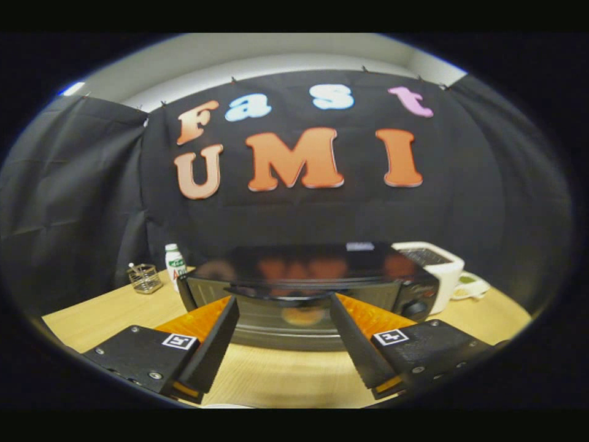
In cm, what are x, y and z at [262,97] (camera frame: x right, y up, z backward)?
(-13.5, 64.8, -72.0)

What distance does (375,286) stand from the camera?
219mm

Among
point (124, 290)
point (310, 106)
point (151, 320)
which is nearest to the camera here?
point (151, 320)

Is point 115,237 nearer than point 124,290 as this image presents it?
No

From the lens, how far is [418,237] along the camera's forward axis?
27.75 inches

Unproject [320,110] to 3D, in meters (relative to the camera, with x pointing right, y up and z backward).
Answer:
(0.116, 0.528, -0.694)

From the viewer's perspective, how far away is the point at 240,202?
80.7cm

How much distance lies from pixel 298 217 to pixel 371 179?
333mm

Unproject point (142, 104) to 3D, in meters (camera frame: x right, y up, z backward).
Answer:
(-1.055, 0.977, -0.812)

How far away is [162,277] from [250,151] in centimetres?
73.1

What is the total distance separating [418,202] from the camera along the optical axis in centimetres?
68.6

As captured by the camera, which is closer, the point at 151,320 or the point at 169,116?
the point at 151,320

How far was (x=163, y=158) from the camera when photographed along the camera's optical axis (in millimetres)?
838

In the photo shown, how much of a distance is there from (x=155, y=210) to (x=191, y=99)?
746mm

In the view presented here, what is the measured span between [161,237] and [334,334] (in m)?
1.050

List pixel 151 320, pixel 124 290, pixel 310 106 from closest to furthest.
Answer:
pixel 151 320 < pixel 124 290 < pixel 310 106

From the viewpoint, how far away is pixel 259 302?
222 mm

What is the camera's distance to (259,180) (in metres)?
0.777

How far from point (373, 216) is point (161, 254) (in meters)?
1.120

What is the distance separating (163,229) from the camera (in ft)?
2.979

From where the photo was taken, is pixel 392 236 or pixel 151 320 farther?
pixel 392 236

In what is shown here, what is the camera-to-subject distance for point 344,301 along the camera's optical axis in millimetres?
135

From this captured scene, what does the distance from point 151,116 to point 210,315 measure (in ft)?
4.490
